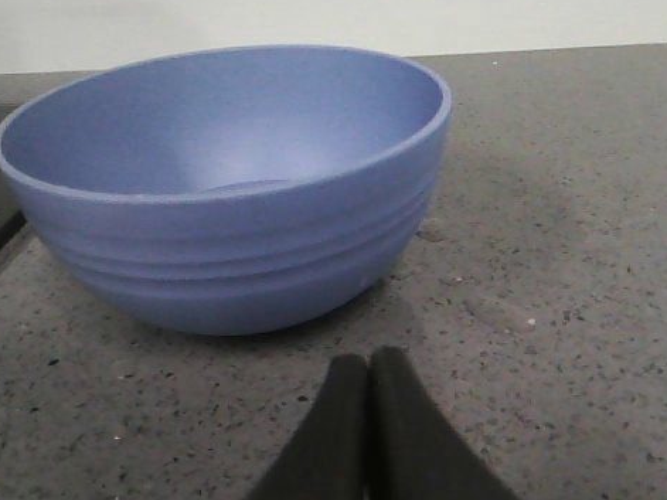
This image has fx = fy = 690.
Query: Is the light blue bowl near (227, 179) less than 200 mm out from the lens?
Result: no
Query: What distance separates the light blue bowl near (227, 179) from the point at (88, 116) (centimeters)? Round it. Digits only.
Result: 7
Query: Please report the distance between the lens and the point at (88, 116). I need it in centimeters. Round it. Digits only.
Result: 27
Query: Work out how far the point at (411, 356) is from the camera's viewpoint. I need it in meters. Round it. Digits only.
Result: 0.23
